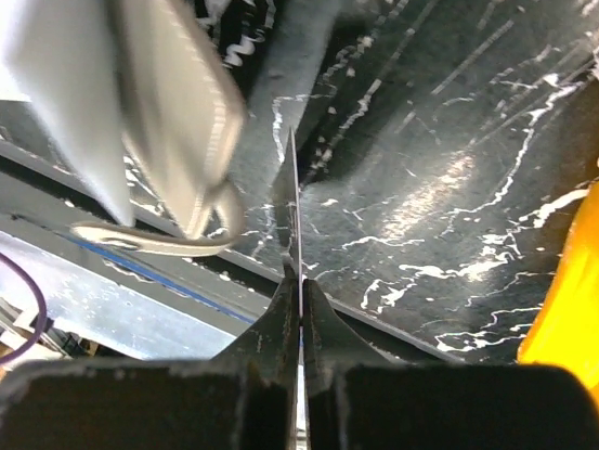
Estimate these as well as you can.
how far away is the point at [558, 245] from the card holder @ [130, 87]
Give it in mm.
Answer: 162
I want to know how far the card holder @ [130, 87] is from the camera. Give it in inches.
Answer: 5.1
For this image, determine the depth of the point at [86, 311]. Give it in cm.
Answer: 55.3
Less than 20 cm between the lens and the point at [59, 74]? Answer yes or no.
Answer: Yes
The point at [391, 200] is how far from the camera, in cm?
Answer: 17.2
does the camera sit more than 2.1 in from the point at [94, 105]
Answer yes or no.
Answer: Yes
